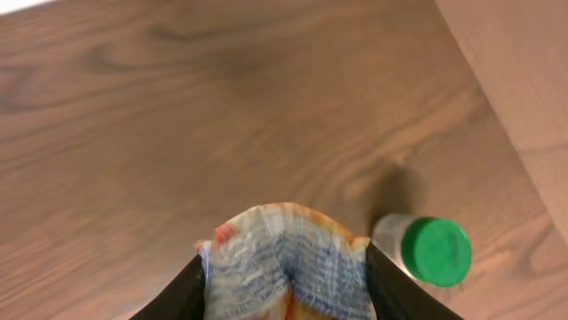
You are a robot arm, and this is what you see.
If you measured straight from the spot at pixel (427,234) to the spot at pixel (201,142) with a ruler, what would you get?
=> 261 mm.
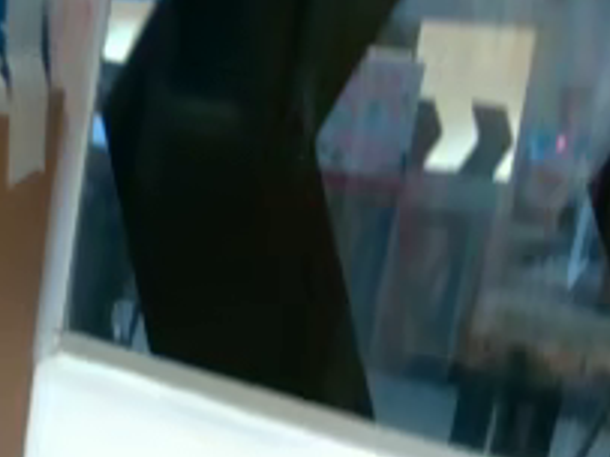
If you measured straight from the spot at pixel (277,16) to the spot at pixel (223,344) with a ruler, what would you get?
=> 276 mm.
